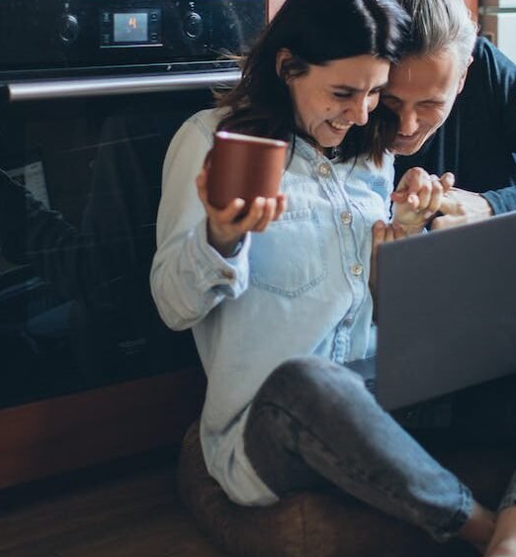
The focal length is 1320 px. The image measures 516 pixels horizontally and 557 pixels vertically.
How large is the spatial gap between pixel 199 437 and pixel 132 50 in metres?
0.57

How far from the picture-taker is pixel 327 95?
1.70m

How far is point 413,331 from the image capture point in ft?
5.15

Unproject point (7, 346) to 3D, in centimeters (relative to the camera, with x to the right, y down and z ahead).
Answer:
(-36, 10, 189)

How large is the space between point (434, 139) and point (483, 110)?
10 cm

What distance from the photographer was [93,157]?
1925 mm

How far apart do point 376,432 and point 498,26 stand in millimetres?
1107

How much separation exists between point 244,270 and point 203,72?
18.7 inches

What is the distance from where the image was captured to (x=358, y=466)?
1589 mm

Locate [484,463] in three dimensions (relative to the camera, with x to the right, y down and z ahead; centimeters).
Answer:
(31, 25, 179)

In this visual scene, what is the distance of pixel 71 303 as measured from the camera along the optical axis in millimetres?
1946

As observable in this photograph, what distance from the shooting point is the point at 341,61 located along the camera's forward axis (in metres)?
1.68

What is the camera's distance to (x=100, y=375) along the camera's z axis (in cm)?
201

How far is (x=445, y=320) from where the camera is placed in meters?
1.61

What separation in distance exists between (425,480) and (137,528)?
49 centimetres

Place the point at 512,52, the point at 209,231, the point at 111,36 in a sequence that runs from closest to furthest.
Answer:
the point at 209,231 → the point at 111,36 → the point at 512,52

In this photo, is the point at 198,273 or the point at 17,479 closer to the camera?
the point at 198,273

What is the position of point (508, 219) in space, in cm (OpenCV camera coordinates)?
(31, -7, 165)

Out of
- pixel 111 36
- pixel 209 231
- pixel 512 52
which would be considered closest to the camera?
pixel 209 231

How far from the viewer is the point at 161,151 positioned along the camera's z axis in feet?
6.57

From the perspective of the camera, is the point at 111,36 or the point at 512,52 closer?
the point at 111,36

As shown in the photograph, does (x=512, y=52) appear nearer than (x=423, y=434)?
No

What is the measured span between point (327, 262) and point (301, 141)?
0.56 ft
